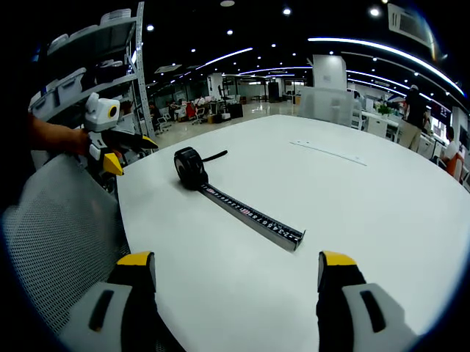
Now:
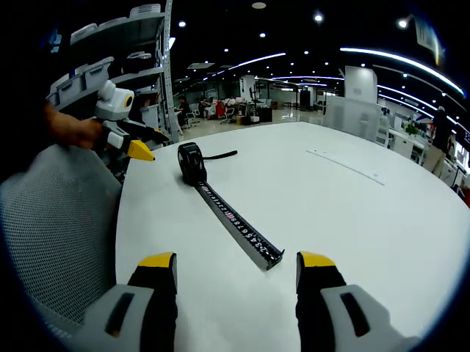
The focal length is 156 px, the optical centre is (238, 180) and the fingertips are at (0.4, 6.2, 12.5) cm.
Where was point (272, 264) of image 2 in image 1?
[298, 244]
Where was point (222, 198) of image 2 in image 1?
[231, 197]
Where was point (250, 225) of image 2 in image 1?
[267, 216]
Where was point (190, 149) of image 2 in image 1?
[190, 154]
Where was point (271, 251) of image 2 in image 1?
[293, 234]
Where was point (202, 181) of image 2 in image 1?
[204, 184]
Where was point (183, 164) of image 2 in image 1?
[183, 170]
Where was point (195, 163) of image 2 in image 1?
[197, 167]
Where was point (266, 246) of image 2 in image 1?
[288, 231]
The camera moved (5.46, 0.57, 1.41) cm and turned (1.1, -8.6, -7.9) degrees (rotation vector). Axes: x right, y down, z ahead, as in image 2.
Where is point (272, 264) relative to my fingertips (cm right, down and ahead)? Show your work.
Same point in image 1: (298, 244)
Lens distortion: significant, but it mostly cancels in the depth
With the camera's turn undone = (298, 244) rotated by (-1.1, 8.6, 7.9) degrees = (317, 262)
Shift in x = 317 − 272 = 45 px
Pixels from centre = 317 − 238 = 79 px
Depth = (focal length × move right − pixels from centre × move ahead) / shift = (156 × 5.46 − 79 × 1.41) / 45 = (851.76 − 111.39) / 45 = 740.37 / 45 = 16.5 cm
Right of the camera ≈ 4.0 cm
Down from the camera ≈ 10.1 cm
From the fingertips = (right, down, depth) − fingertips = (4.0, 10.1, 16.5) − (0.4, 6.2, 12.5) = (3.6, 3.9, 4.0) cm
Between the fingers? no
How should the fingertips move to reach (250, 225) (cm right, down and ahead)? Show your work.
Same point in image 1: (267, 216)
Lens distortion: small
With the camera's turn undone = (267, 216) rotated by (-1.1, 8.6, 7.9) degrees = (286, 226)
Shift in x = 286 − 250 = 36 px
Pixels from centre = 286 − 238 = 48 px
Depth = (focal length × move right − pixels from centre × move ahead) / shift = (156 × 5.46 − 48 × 1.41) / 36 = (851.76 − 67.68) / 36 = 784.08 / 36 = 21.8 cm
Right of the camera = (x − centre x) × depth / focal length = (250 − 238) × 21.8 / 156 = 1.7 cm
Down from the camera = (y − centre y) × depth / focal length = (225 − 180) × 21.8 / 156 = 6.3 cm
From the fingertips = (right, down, depth) − fingertips = (1.7, 6.3, 21.8) − (0.4, 6.2, 12.5) = (1.3, 0.1, 9.3) cm
Between the fingers? no
